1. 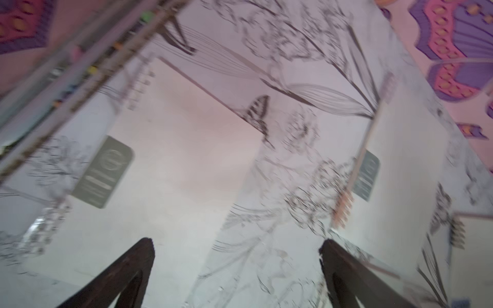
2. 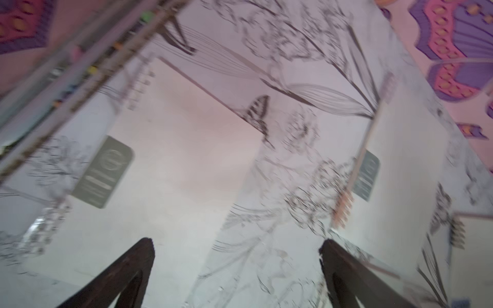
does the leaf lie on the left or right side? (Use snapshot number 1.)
Right.
